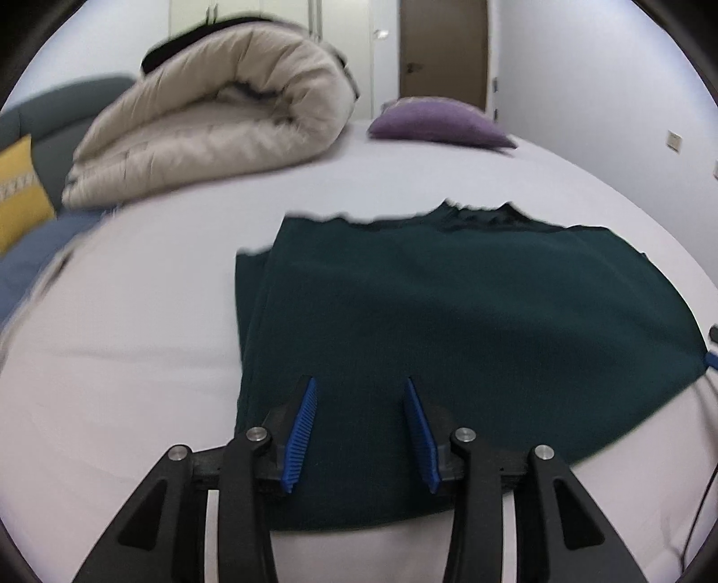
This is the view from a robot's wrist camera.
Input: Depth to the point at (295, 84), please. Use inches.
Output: 14.6 in
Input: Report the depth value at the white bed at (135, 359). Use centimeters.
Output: 16.8 cm
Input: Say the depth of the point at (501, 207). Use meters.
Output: 0.309 m
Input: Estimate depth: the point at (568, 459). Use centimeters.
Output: 10.1 cm
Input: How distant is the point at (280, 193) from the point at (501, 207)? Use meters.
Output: 0.320 m
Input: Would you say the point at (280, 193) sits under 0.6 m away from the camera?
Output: yes
